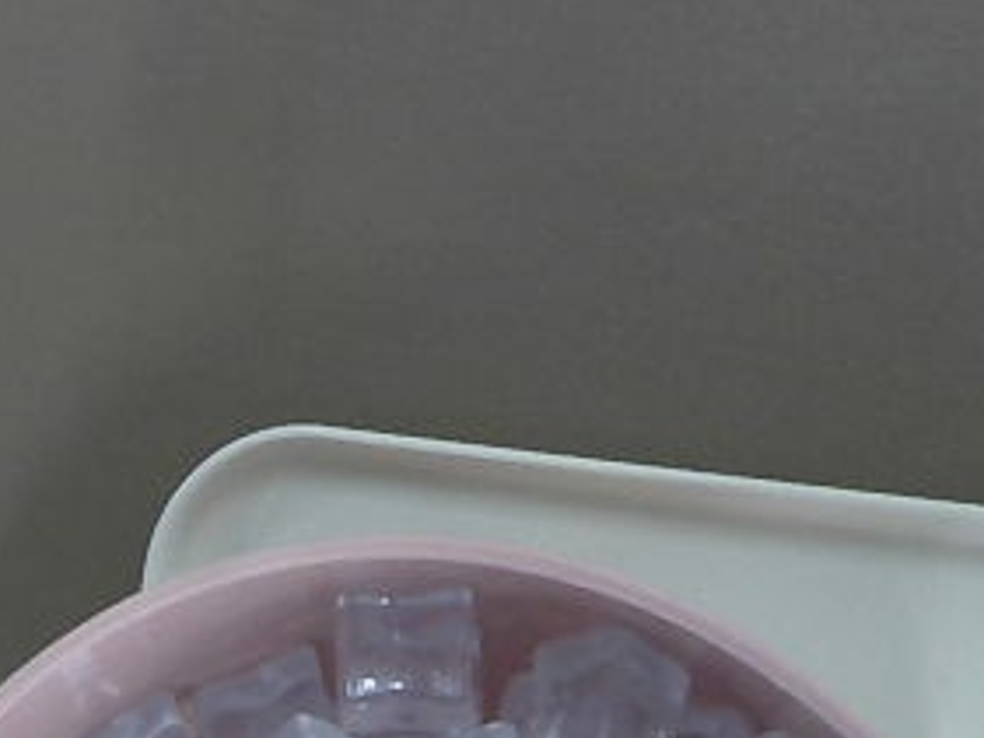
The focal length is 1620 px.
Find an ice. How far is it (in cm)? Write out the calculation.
Pixel: (407, 648)
Edge pixels: (337, 662), (477, 662)
Size in the image = 477 - 337 = 140 px
Physical size ≈ 2.5 cm
Depth = focal length * physical size / size in the image = 1620 * 2.5 / 140 = 28.9 cm
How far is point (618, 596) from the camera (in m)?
0.25
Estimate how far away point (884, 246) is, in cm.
34.3
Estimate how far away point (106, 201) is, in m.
0.38
